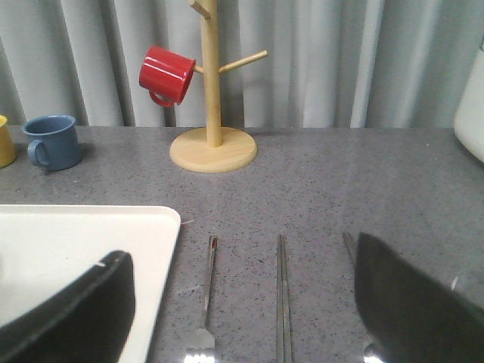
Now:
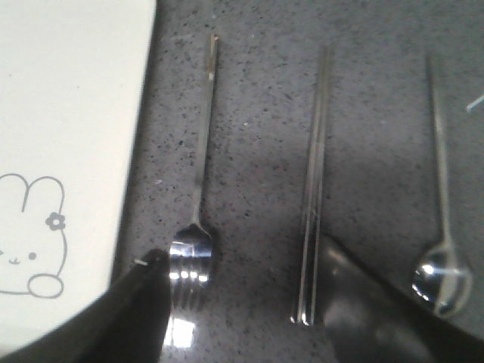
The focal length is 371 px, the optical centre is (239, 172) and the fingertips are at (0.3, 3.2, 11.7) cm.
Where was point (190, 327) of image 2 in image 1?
out of view
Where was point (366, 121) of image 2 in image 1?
[312, 269]
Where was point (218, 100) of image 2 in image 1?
[216, 267]
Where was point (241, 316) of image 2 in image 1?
out of view
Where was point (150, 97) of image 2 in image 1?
[174, 269]
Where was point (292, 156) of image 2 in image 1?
[266, 292]
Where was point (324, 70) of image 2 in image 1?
[281, 247]
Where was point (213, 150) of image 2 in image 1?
[214, 293]
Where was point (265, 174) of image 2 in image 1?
[250, 303]
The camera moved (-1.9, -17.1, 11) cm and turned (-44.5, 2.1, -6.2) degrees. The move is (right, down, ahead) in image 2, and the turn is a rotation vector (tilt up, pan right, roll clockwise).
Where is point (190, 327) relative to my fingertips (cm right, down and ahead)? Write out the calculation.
Match in image 1: out of view, so can't triangulate
Depth ~ 22.7 cm
Right of the camera = (x - centre x) * depth / focal length = (190 - 239) * 22.7 / 371 = -3.0 cm
Down from the camera = (y - centre y) * depth / focal length = (327 - 172) * 22.7 / 371 = 9.5 cm
From the fingertips = (right, down, depth) - fingertips = (-3.0, 9.5, 22.7) - (0.3, 3.2, 11.7) = (-3.3, 6.3, 11.0) cm
If I closed now, would that point be between the fingertips? no
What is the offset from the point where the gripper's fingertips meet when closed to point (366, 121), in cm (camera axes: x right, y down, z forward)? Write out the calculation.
Match in image 1: (312, 269)
Lens distortion: small
With the camera's turn undone = (312, 269) rotated by (44.5, -2.1, 6.2) degrees = (310, -32)
Shift in y = -32 - 121 = -153 px
Pixels from centre = -32 - 172 = -204 px
Depth = (focal length * move down - pixels from centre * move ahead) / shift = (371 * (-17.1) - (-204) * 11) / (-153) = (-6344.1 - (-2244)) / (-153) = -4100.1 / (-153) = 26.8 cm
Right of the camera = (x - centre x) * depth / focal length = (366 - 239) * 26.8 / 371 = 9.2 cm
Down from the camera = (y - centre y) * depth / focal length = (121 - 172) * 26.8 / 371 = -3.7 cm
From the fingertips = (right, down, depth) - fingertips = (9.2, -3.7, 26.8) - (0.3, 3.2, 11.7) = (8.9, -6.9, 15.1) cm
If I closed now, would that point be between the fingertips? no
